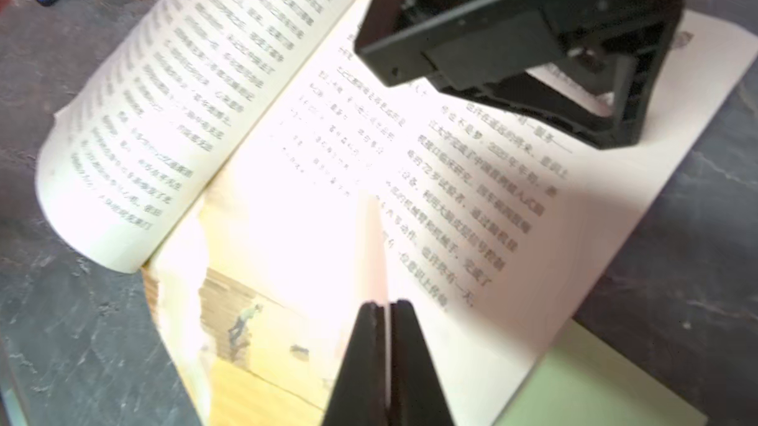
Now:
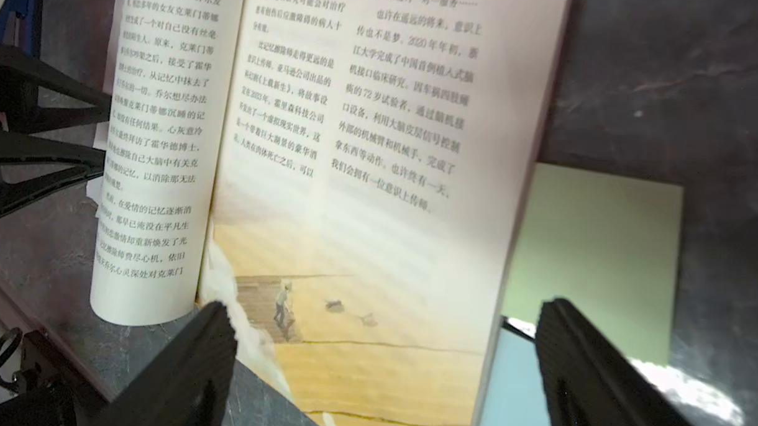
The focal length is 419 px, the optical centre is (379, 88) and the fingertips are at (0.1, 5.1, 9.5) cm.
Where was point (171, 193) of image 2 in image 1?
[183, 149]
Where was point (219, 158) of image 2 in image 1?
[240, 143]
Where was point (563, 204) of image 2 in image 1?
[583, 373]
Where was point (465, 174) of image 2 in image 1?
[498, 295]
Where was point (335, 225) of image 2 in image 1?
[338, 272]
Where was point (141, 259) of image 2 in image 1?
[121, 193]
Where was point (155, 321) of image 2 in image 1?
[97, 260]
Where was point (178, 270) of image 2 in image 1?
[146, 225]
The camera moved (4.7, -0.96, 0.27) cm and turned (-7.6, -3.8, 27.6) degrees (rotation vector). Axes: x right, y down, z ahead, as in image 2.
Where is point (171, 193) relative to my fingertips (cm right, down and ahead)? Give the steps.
Same point in image 1: (183, 149)
Lens distortion: small
Corrected for the turn = (183, 149) rotated by (7.6, 3.8, -27.6) degrees = (254, 167)
Shift in x = 254 − 171 = 83 px
Pixels from centre = 254 − 379 = -125 px
Depth = (focal length × move right − pixels from centre × move ahead) / shift = (419 × 4.7 − (-125) × 0.27) / 83 = (1969.3 − (-33.75)) / 83 = 2003.05 / 83 = 24.1 cm
Right of the camera ≈ -12.0 cm
Down from the camera ≈ 5.6 cm
From the fingertips = (right, down, depth) − fingertips = (-12.0, 5.6, 24.1) − (0.1, 5.1, 9.5) = (-12.1, 0.5, 14.6) cm
Between the fingers? no
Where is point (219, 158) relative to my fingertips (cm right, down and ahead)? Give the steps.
Same point in image 1: (240, 143)
Lens distortion: small
Corrected for the turn = (240, 143) rotated by (7.6, 3.8, -27.6) degrees = (298, 138)
Shift in x = 298 − 219 = 79 px
Pixels from centre = 298 − 379 = -81 px
Depth = (focal length × move right − pixels from centre × move ahead) / shift = (419 × 4.7 − (-81) × 0.27) / 79 = (1969.3 − (-21.87)) / 79 = 1991.17 / 79 = 25.2 cm
Right of the camera ≈ -9.7 cm
Down from the camera ≈ 3.9 cm
From the fingertips = (right, down, depth) − fingertips = (-9.7, 3.9, 25.2) − (0.1, 5.1, 9.5) = (-9.8, -1.2, 15.7) cm
Between the fingers? no
